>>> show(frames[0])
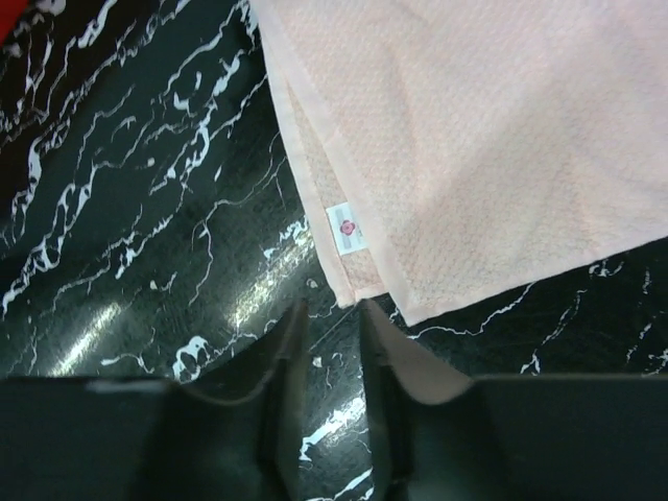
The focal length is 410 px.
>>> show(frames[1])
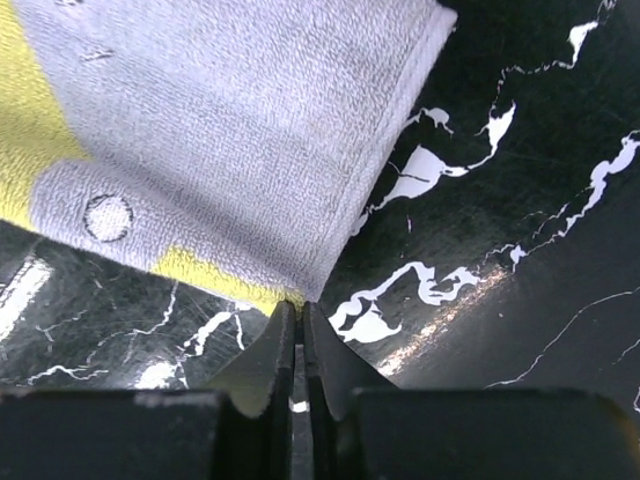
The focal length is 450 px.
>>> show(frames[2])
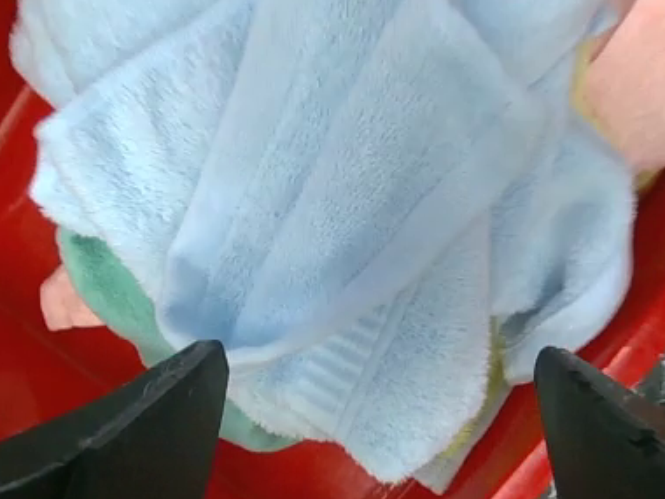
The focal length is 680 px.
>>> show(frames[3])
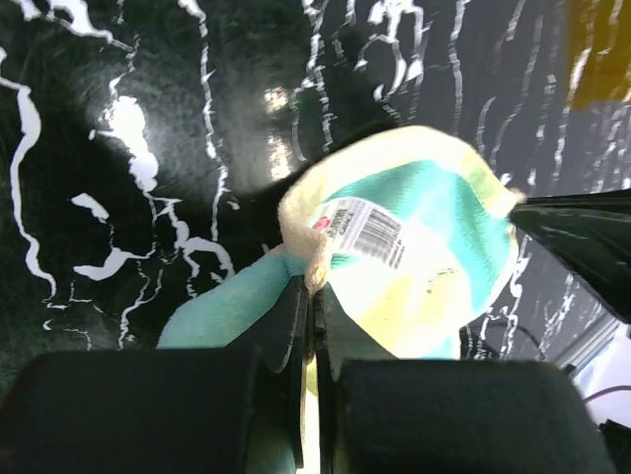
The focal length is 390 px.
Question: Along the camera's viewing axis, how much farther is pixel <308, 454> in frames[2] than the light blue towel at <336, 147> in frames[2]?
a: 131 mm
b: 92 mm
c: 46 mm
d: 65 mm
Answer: a: 131 mm

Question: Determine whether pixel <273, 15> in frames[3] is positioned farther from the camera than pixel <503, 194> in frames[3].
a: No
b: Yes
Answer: a: No

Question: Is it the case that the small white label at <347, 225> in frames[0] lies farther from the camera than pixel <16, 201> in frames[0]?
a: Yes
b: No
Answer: b: No

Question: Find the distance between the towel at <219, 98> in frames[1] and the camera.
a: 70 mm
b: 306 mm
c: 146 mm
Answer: c: 146 mm

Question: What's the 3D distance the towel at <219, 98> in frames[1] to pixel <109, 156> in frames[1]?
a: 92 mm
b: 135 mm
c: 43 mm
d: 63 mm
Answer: c: 43 mm

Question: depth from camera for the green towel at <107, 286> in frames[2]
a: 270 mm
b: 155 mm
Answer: a: 270 mm

